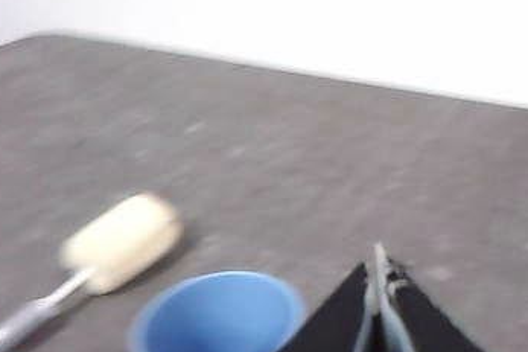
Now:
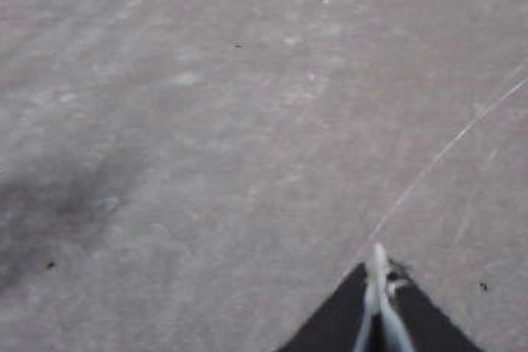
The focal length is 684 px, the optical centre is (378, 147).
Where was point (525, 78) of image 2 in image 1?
out of view
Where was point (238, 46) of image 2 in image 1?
[487, 244]
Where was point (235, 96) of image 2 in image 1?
[483, 304]
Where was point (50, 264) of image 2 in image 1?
out of view
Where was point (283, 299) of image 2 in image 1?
out of view
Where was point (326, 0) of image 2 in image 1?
out of view
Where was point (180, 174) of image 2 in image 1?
out of view
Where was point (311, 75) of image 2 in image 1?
out of view
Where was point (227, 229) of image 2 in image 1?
out of view
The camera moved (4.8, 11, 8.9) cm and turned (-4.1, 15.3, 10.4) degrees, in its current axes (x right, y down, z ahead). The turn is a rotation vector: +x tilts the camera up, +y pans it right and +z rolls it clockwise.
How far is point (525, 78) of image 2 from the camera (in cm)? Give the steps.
In image 1: out of view, so can't triangulate
Depth by eye ≈ 44.5 cm
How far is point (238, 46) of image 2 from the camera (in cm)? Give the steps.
In image 1: (487, 244)
Lens distortion: small
Without the rotation = (487, 244) rotated by (4.1, -15.3, -10.4) degrees = (315, 189)
Shift in y = 189 - 46 = 143 px
Pixels from centre = 189 - 147 = 42 px
Depth = (focal length × move down - pixels from centre × move ahead) / shift = (684 × 11 - 42 × 8.9) / 143 = (7524 - 373.8) / 143 = 7150.2 / 143 = 50.0 cm
